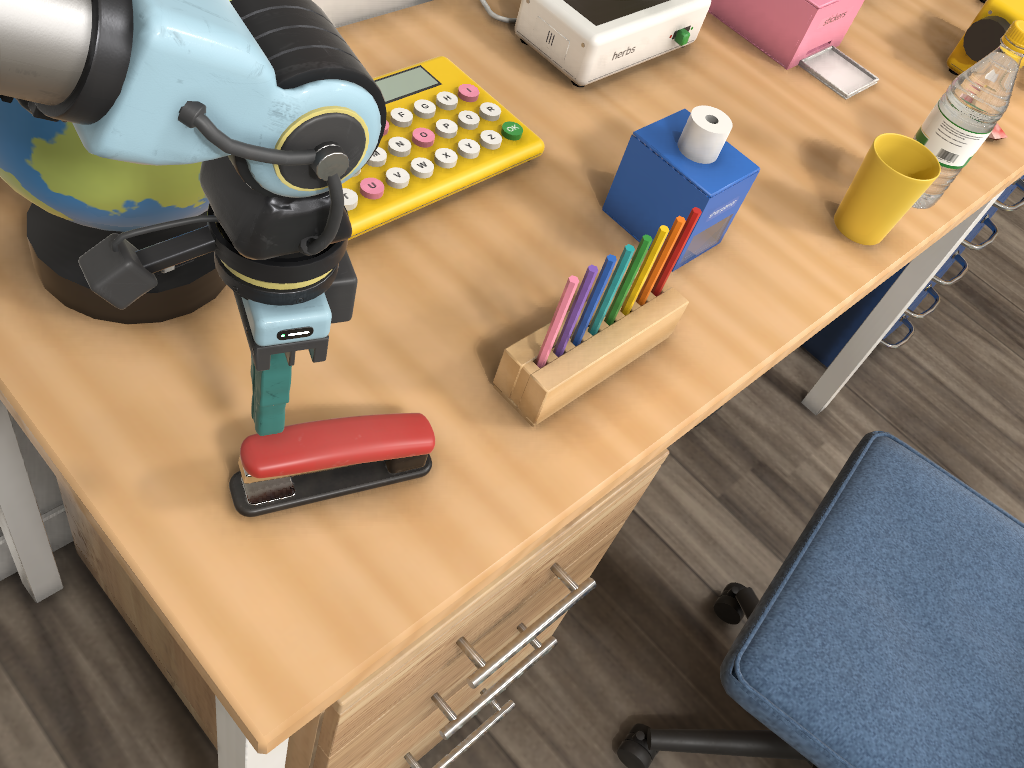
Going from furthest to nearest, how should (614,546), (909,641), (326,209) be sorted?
(614,546)
(909,641)
(326,209)

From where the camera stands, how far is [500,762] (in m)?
1.34

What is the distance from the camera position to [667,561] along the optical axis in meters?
1.61

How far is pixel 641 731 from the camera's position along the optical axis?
135.8 cm

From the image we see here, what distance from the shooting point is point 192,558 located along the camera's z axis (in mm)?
647

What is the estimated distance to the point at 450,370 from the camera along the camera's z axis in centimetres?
79.7

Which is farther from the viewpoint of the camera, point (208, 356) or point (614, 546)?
point (614, 546)

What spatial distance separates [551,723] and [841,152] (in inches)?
34.75

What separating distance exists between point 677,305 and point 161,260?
489mm

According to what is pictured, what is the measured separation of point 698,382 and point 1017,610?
1.896 ft

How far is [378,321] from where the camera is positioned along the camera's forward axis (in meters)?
0.81

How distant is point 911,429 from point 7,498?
162.4 centimetres

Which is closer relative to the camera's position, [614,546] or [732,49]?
[732,49]

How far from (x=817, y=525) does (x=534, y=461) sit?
1.769 ft

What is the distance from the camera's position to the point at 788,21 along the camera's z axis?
3.906 ft

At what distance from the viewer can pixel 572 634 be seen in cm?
148.8

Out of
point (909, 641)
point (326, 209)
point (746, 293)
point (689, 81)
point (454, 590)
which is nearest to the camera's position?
point (326, 209)

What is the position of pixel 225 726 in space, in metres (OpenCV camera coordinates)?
(-0.211, 0.252, 0.701)

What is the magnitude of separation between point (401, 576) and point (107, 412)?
0.25 metres

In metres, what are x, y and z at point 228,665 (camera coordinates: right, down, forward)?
(-0.182, 0.180, 0.609)

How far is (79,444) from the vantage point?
679 millimetres

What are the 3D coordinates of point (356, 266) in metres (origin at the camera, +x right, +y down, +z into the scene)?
(-0.138, -0.104, 0.844)

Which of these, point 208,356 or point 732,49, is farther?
point 732,49
